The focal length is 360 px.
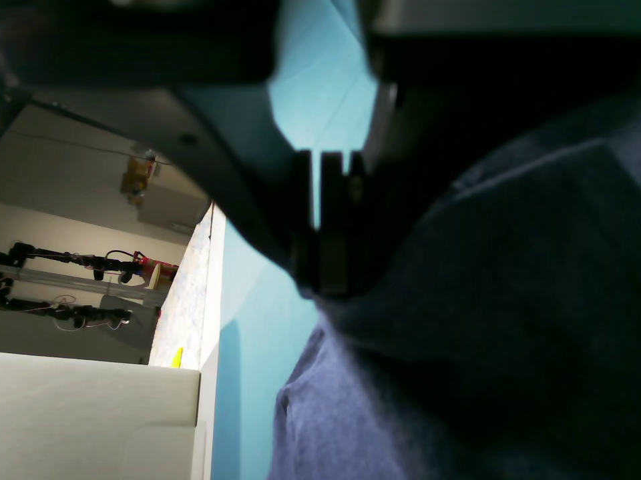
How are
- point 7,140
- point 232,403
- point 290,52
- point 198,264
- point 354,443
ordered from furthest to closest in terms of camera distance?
1. point 7,140
2. point 198,264
3. point 290,52
4. point 232,403
5. point 354,443

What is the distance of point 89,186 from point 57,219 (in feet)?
1.762

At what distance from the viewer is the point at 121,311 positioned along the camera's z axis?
5.427ft

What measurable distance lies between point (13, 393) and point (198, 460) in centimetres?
29.2

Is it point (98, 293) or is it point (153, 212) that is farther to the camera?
point (153, 212)

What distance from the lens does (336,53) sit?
0.485 metres

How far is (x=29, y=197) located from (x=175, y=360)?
4.204 meters

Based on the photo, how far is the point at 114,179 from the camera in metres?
4.491

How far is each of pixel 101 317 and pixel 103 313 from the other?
18 millimetres

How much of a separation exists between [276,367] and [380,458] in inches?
8.04

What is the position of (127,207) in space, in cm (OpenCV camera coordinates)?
(-241.2, -41.3, 448.4)

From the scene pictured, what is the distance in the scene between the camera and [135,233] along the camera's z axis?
174.21 inches

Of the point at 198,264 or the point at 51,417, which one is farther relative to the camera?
the point at 198,264

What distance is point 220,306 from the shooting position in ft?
2.307

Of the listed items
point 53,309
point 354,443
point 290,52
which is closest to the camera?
point 354,443

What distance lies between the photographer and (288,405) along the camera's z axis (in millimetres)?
347

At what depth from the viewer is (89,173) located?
4383 millimetres

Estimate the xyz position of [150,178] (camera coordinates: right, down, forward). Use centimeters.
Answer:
(-213.7, -77.6, 449.1)

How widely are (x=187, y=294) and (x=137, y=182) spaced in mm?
4097

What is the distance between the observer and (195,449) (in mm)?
600

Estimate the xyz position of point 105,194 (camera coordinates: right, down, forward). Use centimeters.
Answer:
(-263.3, -55.9, 439.8)

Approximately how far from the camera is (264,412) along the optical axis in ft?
1.335
